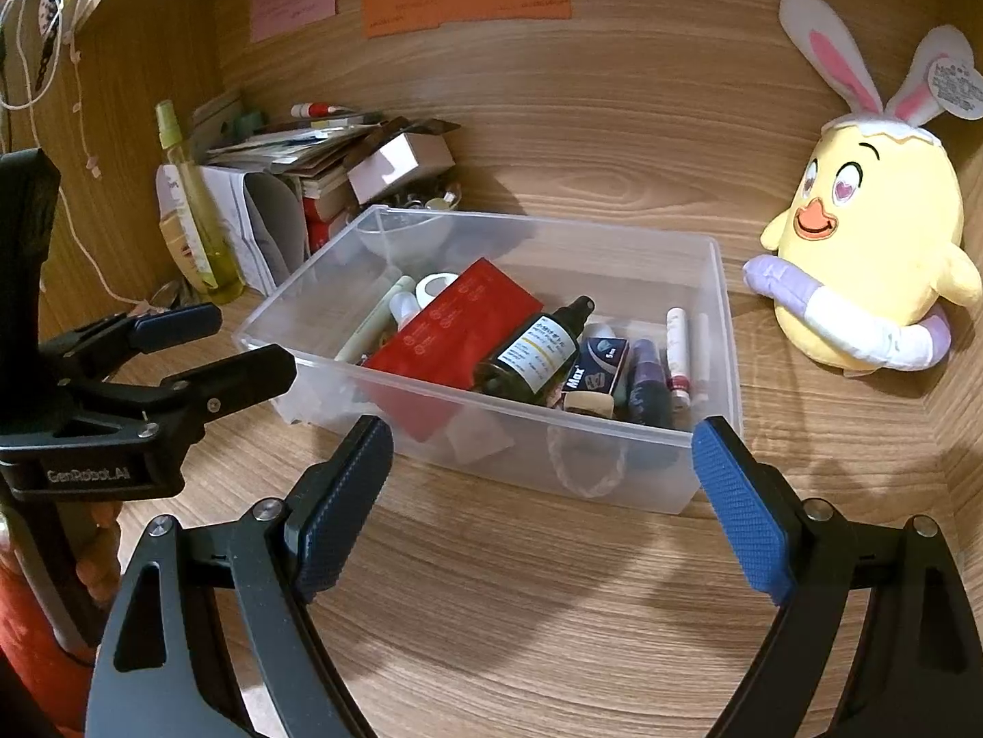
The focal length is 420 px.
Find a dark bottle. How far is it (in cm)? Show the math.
Location: (541, 349)
Opposite edges: (519, 327), (560, 372)
Size in the image = √((560 - 519)² + (372 - 327)²) = 61 px
Physical size ≈ 3.4 cm
Distance = focal length × physical size / size in the image = 420 × 3.4 / 61 = 23.4 cm
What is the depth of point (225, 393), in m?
0.109
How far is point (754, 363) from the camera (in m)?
0.272
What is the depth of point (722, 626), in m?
0.139
